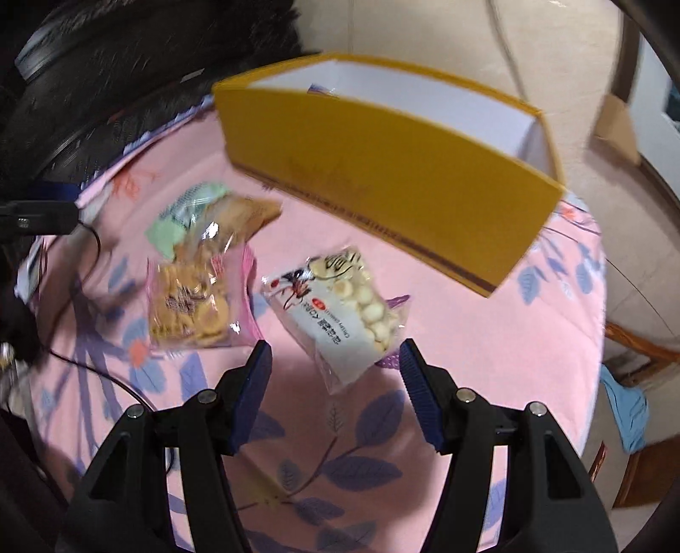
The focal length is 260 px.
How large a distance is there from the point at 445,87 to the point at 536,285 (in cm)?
27.2

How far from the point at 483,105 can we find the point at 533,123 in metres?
0.070

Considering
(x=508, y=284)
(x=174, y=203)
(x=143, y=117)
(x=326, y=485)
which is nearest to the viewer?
(x=326, y=485)

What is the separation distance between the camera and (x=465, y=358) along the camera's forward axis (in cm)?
17.0

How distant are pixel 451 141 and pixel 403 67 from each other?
260 millimetres

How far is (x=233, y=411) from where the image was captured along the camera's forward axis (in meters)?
0.069

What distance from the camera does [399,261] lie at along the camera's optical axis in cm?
21.8

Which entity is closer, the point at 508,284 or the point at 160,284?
the point at 160,284

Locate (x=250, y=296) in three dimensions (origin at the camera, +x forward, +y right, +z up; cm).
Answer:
(20.0, -6.9, -1.4)

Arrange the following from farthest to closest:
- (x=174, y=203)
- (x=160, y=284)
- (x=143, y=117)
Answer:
1. (x=143, y=117)
2. (x=174, y=203)
3. (x=160, y=284)

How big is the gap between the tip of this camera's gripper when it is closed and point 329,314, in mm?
27

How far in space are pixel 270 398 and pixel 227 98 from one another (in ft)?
0.887

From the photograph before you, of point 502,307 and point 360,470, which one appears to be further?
point 502,307

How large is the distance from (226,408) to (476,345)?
17.7 cm

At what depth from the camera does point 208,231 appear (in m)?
0.204

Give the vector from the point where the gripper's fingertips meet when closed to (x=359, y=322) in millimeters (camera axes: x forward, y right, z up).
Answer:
(17, 11, 12)

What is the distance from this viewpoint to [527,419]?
2.08 inches

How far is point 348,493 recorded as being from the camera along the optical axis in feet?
0.398

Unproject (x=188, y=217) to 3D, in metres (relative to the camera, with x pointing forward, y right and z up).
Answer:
(0.224, -0.148, 0.060)

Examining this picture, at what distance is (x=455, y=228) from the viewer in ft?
0.555

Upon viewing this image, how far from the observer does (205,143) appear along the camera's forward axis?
35.6 cm

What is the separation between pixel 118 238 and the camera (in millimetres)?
241

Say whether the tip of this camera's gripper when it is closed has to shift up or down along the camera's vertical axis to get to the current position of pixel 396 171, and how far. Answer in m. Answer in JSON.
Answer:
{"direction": "up", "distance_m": 0.110}

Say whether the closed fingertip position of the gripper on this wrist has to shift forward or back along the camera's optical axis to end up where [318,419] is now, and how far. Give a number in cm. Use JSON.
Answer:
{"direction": "forward", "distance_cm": 2.1}

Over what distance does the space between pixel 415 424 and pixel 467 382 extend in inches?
1.92

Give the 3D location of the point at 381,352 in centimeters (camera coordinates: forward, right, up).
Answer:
(14.7, 2.6, -4.3)

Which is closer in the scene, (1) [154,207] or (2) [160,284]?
(2) [160,284]
